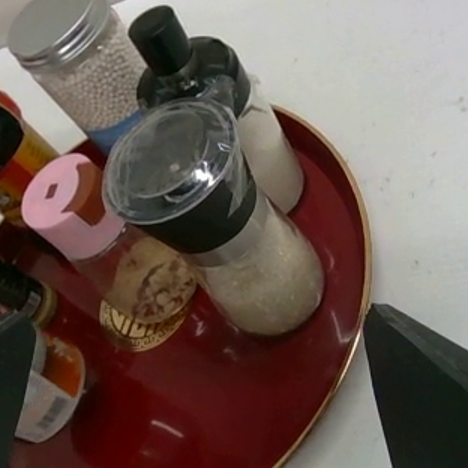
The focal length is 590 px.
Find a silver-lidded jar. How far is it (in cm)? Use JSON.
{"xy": [69, 41], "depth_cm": 29.9}
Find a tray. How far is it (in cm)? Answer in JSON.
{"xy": [195, 408], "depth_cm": 32.9}
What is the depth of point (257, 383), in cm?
31.9
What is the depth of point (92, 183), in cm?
29.5
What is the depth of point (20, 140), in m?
0.36
